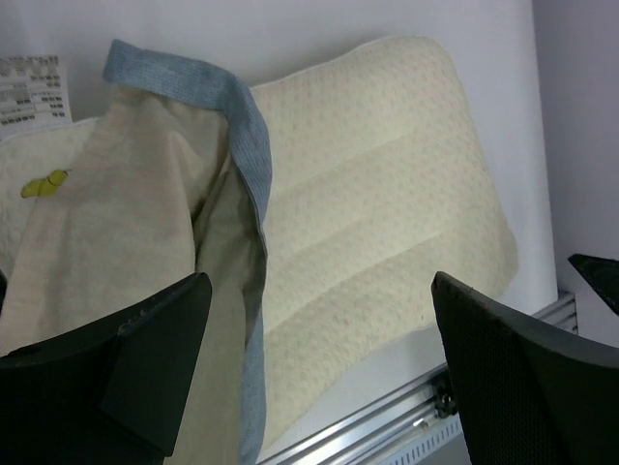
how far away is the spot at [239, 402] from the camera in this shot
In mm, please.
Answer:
310mm
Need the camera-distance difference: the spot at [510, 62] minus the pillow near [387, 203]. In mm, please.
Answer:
203mm
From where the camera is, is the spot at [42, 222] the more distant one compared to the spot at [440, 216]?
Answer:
no
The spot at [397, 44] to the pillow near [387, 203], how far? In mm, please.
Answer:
183mm
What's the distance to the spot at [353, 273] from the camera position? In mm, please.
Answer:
424mm
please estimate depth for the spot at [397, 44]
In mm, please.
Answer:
430mm
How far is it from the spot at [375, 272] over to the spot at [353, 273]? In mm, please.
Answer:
28mm
